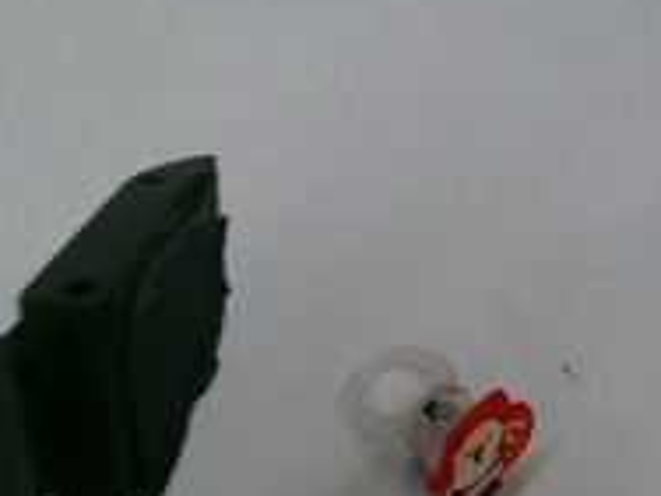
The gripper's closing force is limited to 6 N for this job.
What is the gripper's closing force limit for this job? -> 6 N
Less than 0.08 m between the lens and the red Santa charm at pixel x=444, y=423? Yes or no? -> No.
How long would a straight line from the point at x=574, y=311 to the red Santa charm at pixel x=444, y=423 be? [m] -> 0.049 m.
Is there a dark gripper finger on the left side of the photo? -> Yes, there is.
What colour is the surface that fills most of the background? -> The surface is a pale greyish white.
For this image, determine the depth of the point at x=395, y=96. [m] -> 0.201 m.
The point at x=353, y=47 and the point at x=448, y=191: distance? [m] -> 0.056 m.
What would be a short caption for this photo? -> Gripper near a small novelty ring
